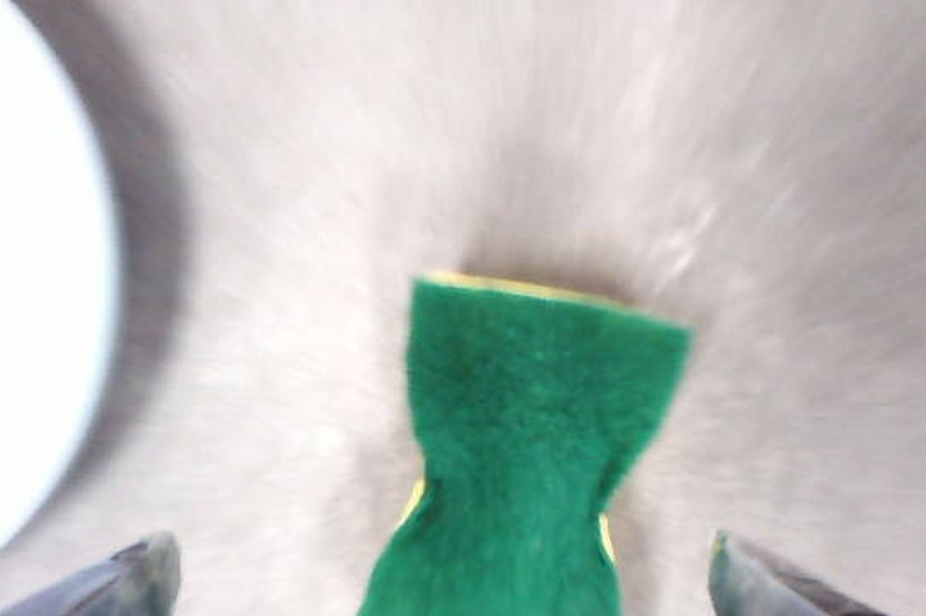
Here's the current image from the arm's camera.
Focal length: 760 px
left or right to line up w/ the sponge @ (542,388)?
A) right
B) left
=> A
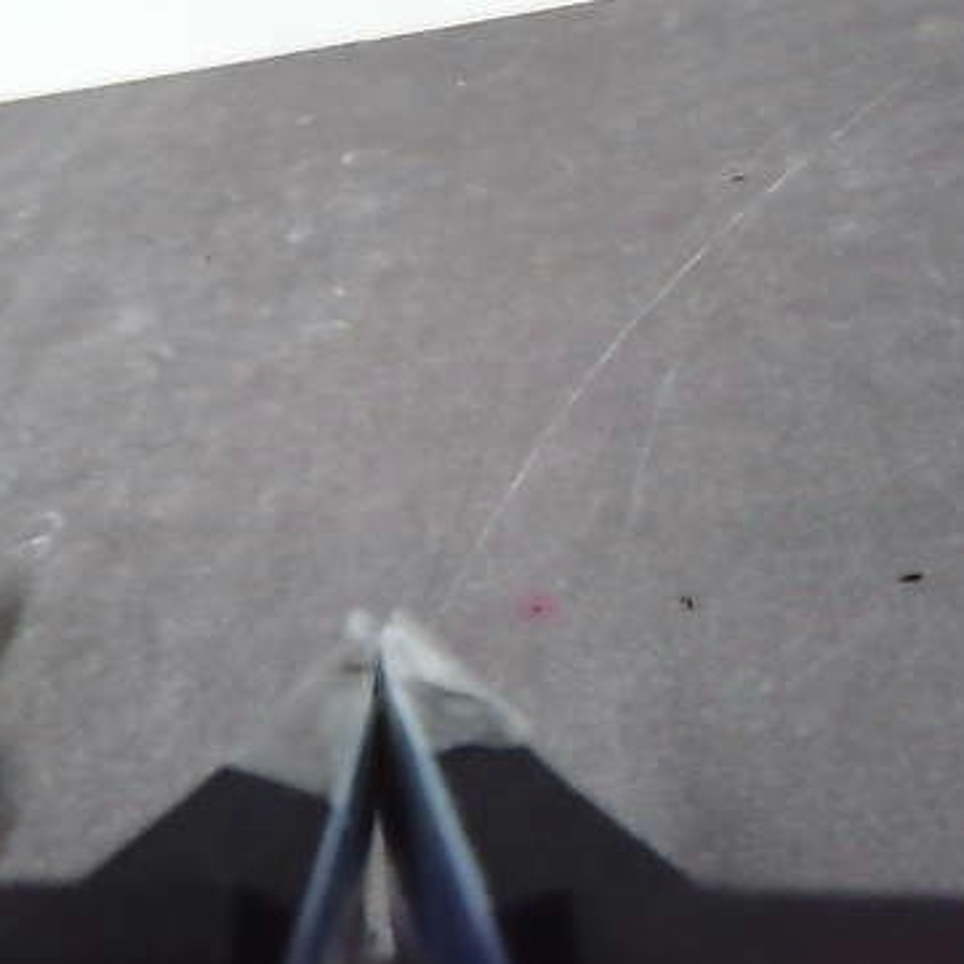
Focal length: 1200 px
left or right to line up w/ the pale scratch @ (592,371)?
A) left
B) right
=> B
